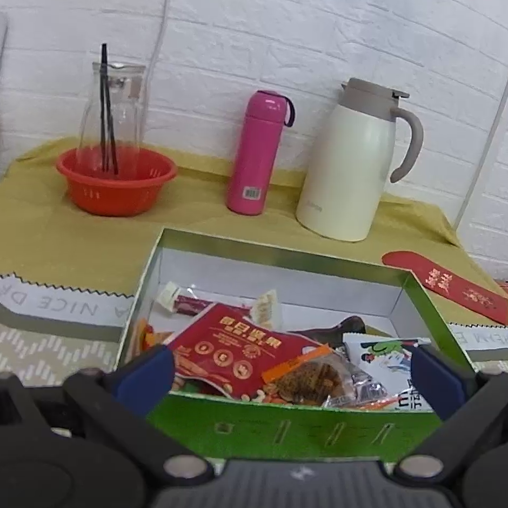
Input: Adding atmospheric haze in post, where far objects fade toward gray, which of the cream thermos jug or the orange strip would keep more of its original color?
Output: the orange strip
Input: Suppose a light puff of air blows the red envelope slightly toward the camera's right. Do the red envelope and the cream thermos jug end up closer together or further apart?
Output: further apart
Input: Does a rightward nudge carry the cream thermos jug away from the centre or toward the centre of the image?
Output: away from the centre
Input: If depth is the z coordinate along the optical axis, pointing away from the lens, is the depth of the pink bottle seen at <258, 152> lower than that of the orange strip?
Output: no
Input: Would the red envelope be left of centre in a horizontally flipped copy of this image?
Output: yes
